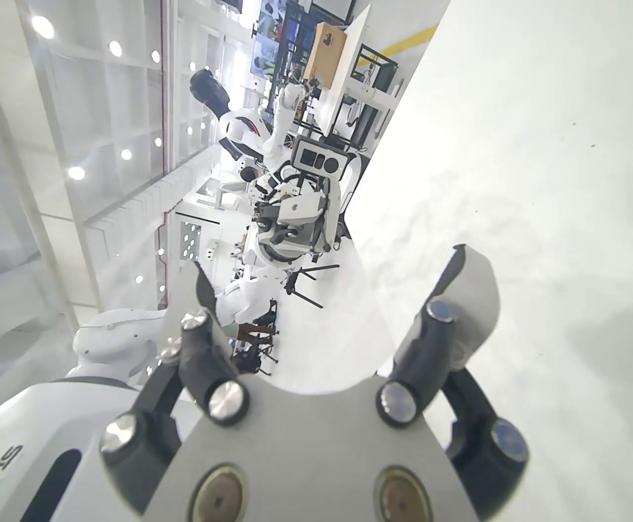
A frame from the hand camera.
Question: Nearer to camera: the surface at <501, 259>, or the surface at <193, 49>?
1: the surface at <193, 49>
2: the surface at <501, 259>
Answer: 2

Question: Depth estimate for the surface at <589, 97>, please.
1: 16.6 cm
2: 10.0 cm
3: 6.0 cm
Answer: 1

Question: How far from the camera would you say the surface at <78, 444> is?
1: 27.3 cm
2: 169.8 cm
3: 50.2 cm
4: 92.3 cm
Answer: 1

Question: ok so the surface at <587, 407> and the surface at <454, 96>, which one is further away from the camera in this shot
1: the surface at <587, 407>
2: the surface at <454, 96>
Answer: 2

Question: Give the depth of the surface at <182, 373> relative to the camera.
1: 13.0 cm
2: 6.9 cm
Answer: 2

Question: Calculate the distance from the surface at <193, 49> to the surface at <501, 259>.
1: 612.9 cm
2: 867.2 cm
3: 433.2 cm
Answer: 1

Question: Estimate the real-world distance between the surface at <182, 373> and the surface at <589, 97>.
1: 61.9 cm
2: 30.1 cm
3: 127.3 cm
Answer: 2

